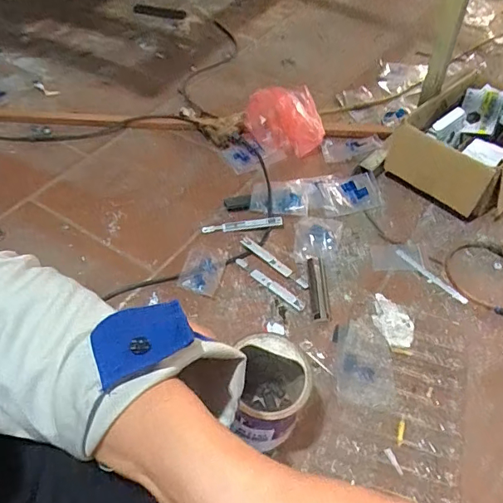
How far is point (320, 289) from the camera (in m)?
0.944
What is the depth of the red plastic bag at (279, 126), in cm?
122.0
